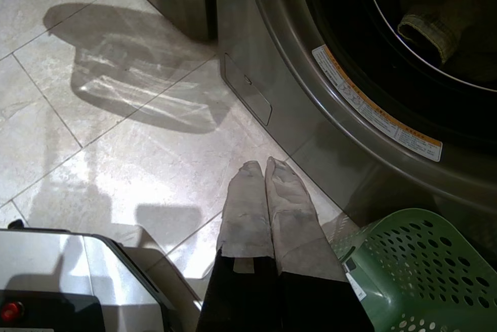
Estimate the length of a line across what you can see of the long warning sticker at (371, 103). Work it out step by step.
Physical size: about 24.0 cm
Edge pixels: (311, 53), (439, 160)
Apparent size = sqrt((439 - 311)^2 + (160 - 53)^2) = 167 px
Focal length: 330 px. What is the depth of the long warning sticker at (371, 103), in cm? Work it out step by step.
Distance from the camera = focal length * physical size / apparent size = 330 * 24.0 / 167 = 47.4 cm
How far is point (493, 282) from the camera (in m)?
0.47
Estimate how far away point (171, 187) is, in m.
0.79
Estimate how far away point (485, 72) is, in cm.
50.3
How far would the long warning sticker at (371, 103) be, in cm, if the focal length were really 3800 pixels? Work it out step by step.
Distance from the camera = focal length * physical size / apparent size = 3800 * 24.0 / 167 = 546.1 cm
